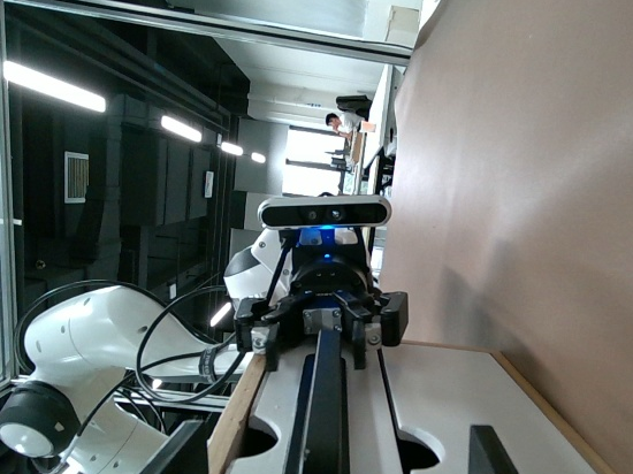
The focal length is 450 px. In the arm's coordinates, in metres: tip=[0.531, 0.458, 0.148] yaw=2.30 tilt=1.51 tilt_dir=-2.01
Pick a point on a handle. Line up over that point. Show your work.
Handle: pixel (327, 420)
Where the gripper would land: (341, 433)
Gap right in the picture ≈ -0.006 m
Gap up in the picture ≈ 0.010 m
Picture right, in the arm's axes = (cos(yaw), sin(yaw)) = (cos(2.30), sin(2.30)) = (-0.666, 0.746)
Picture up, in the arm's axes = (-sin(yaw), cos(yaw)) = (-0.746, -0.666)
Move = gap right × picture right + gap up × picture up = -0.006 × (-0.666, 0.746) + 0.010 × (-0.746, -0.666) = (-0.003, -0.011) m
Target = tip + move = (0.531, 0.458) + (-0.003, -0.011) = (0.528, 0.447) m
Length of the move = √((-0.003)² + (-0.011)²) = 0.011 m
Lined up before moving (within 0.02 m)? 0.011 < 0.02, so yes
